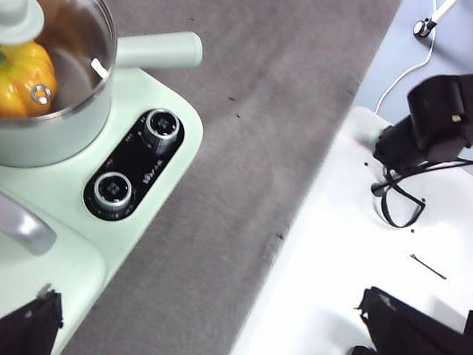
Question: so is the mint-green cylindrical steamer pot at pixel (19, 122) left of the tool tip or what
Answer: yes

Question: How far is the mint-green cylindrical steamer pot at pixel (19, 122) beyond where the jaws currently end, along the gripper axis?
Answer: 0.188 metres along the approach axis.

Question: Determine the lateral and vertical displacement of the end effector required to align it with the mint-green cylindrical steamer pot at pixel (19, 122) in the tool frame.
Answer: It's 0.139 metres left and 0.023 metres up.

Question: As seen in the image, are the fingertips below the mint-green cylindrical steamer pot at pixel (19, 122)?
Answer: Yes.

